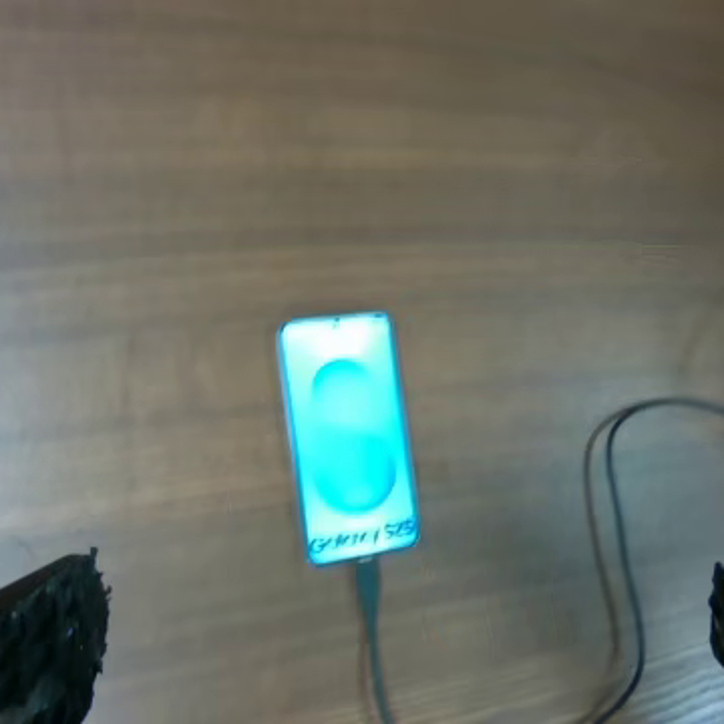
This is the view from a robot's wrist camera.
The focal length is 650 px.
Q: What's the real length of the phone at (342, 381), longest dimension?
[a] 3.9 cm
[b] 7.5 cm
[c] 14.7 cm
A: c
